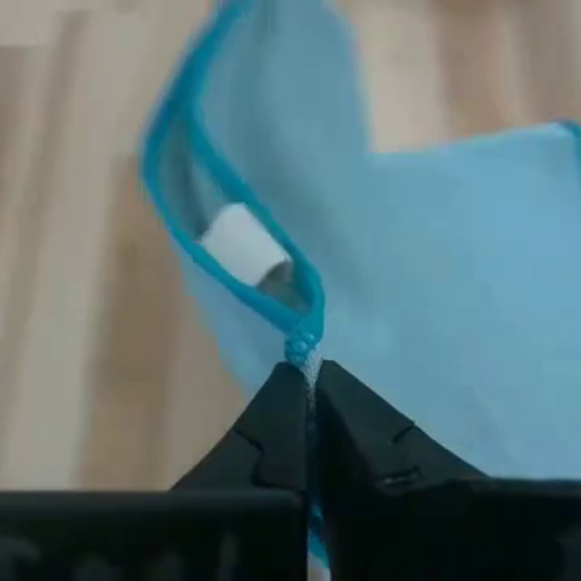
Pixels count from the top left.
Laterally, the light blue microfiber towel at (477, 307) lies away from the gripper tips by four inches to the right.
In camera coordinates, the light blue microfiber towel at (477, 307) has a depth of ten inches.
